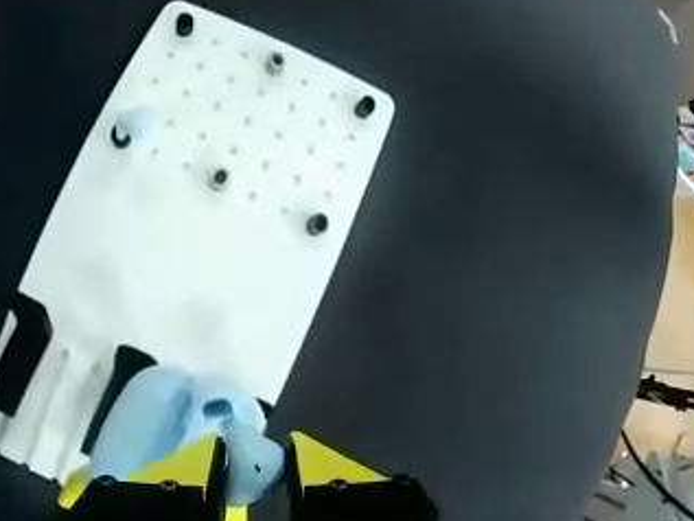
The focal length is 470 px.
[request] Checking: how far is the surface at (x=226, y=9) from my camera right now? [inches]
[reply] roughly 10.5in
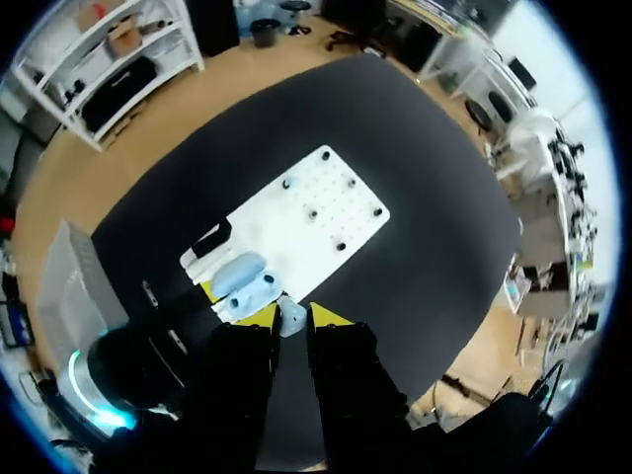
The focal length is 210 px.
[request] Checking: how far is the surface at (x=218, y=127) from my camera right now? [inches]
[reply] roughly 12.9in
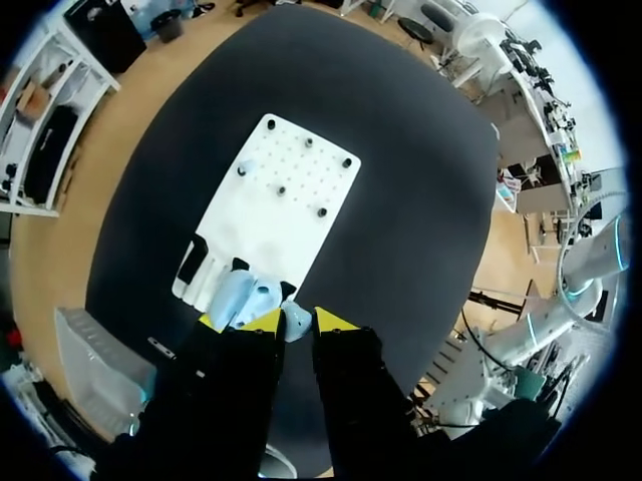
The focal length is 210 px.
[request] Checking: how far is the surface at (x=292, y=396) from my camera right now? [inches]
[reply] roughly 10.7in
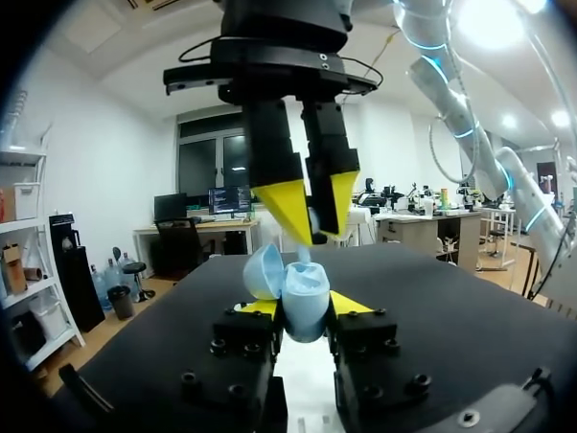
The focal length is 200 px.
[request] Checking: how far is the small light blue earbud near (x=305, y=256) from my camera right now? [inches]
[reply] roughly 4.3in
